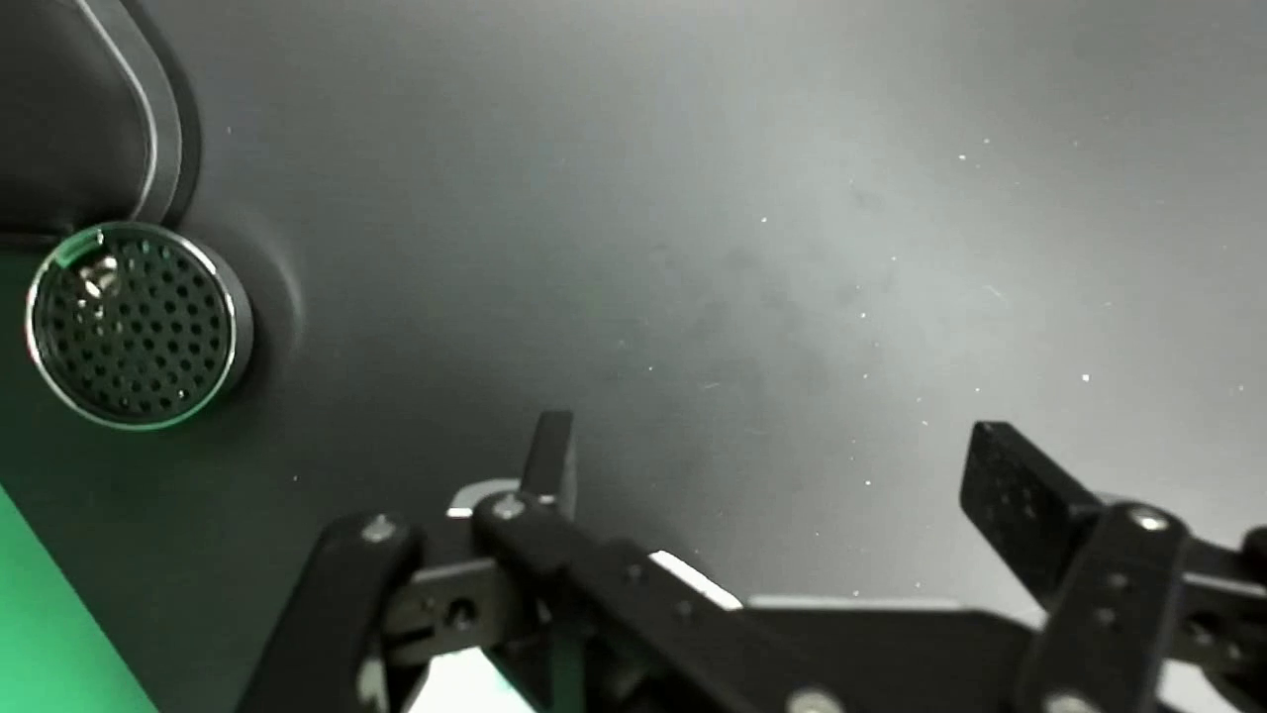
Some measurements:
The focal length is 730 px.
Looking at the picture, what's the actual width of the round perforated drip tray?
approx. 9.4 centimetres
What's the camera depth reading for the round perforated drip tray?
approx. 31.8 centimetres
